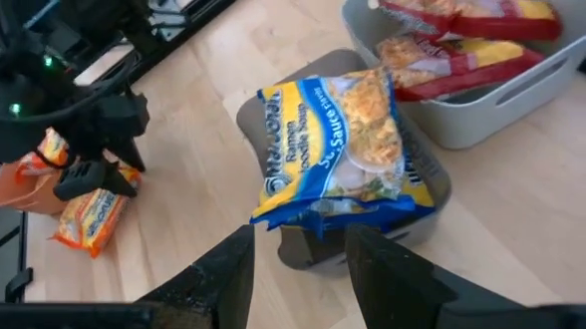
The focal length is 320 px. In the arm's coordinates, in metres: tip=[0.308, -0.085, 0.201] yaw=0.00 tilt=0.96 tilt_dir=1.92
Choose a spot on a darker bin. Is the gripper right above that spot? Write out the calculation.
Darker bin: at (427, 215)
Where the gripper would land: (390, 313)
Offset right in the image ≈ 0.044 m
Offset up in the image ≈ 0.055 m
Image right, in the arm's axes = (cos(yaw), sin(yaw)) = (cos(0.00), sin(0.00)) = (1.000, 0.000)
Image up, in the arm's axes = (-sin(yaw), cos(yaw)) = (0.000, 1.000)
Move = offset right * image right + offset up * image up = 0.044 * (1.000, 0.000) + 0.055 * (0.000, 1.000) = (0.044, 0.055) m
Goal = tip + move = (0.308, -0.085) + (0.044, 0.055) = (0.352, -0.030) m
Length of the move = sqrt(0.044^2 + 0.055^2) = 0.070 m
Lined up (within 0.02 m)? 0.070 >= 0.02, so no
